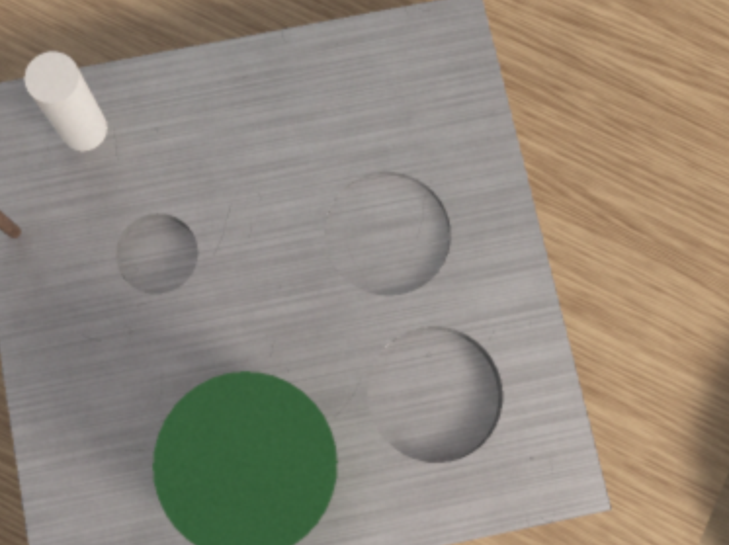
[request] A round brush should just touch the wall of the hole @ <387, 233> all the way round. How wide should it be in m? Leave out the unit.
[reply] 0.045
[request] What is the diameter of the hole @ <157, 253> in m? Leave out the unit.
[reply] 0.029
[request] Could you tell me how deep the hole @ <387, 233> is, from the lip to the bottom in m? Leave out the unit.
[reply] 0.005
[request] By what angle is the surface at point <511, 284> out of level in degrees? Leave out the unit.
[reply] 0
